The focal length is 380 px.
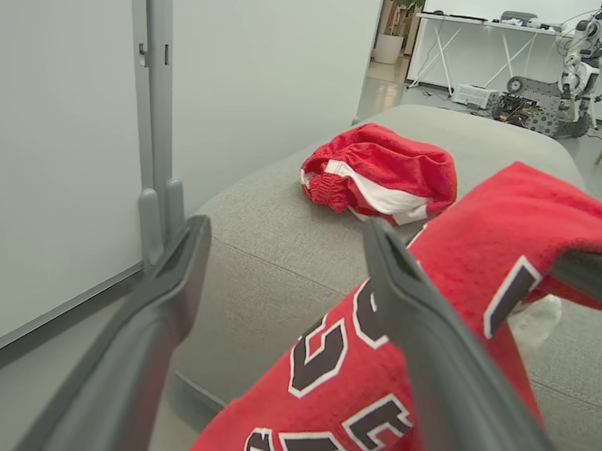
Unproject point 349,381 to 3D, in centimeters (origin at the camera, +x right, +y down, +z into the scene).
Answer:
(1.8, 5.7, 14.3)

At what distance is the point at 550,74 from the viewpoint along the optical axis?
3.37 meters

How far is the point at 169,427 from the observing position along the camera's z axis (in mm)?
572

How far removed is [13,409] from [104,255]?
0.894ft

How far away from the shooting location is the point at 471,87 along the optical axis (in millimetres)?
3494

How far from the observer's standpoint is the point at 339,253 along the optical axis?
0.42 metres

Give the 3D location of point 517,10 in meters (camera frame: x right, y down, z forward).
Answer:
(1.902, -1.890, 3.335)

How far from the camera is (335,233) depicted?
1.466 ft

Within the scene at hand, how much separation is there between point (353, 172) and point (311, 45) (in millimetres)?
740

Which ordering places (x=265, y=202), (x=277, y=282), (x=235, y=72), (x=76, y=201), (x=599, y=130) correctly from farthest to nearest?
1. (x=599, y=130)
2. (x=235, y=72)
3. (x=76, y=201)
4. (x=265, y=202)
5. (x=277, y=282)

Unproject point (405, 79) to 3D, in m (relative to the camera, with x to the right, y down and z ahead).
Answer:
(1.173, -1.639, 4.272)

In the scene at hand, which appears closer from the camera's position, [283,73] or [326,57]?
[283,73]

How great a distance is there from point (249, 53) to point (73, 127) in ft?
1.43

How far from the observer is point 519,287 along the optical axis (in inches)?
5.22

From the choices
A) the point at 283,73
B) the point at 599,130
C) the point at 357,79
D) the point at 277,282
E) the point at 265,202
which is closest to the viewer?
the point at 277,282

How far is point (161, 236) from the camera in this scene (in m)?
0.79

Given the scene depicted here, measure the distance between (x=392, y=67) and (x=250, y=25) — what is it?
178.85 inches

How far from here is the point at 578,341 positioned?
0.36 m

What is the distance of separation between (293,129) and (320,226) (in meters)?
0.73

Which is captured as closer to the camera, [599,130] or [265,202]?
[265,202]

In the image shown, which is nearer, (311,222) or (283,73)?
(311,222)

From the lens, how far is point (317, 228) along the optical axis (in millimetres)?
453

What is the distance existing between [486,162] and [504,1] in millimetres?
3547
